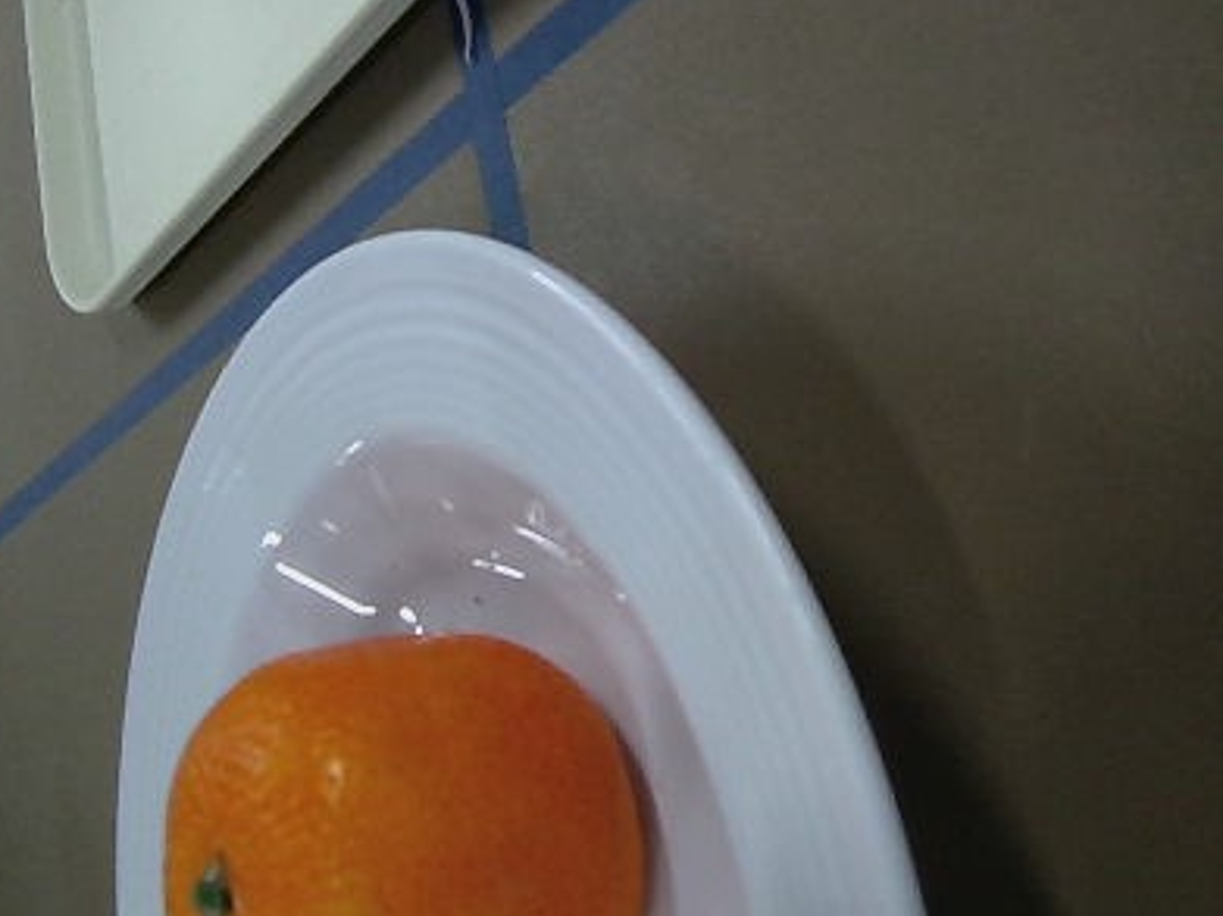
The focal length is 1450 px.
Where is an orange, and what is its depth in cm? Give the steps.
Location: (405, 839)
Endpoints: (167, 876), (642, 876)
Span in the image = 642 − 167 = 475 px
True span ≈ 6.2 cm
Distance = focal length × true span ÷ span in the image = 1450 × 6.2 ÷ 475 = 18.9 cm
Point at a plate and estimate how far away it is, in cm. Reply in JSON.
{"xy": [439, 445], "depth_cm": 21.7}
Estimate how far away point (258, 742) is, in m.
0.184
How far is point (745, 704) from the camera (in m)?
0.158
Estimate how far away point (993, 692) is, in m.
0.174
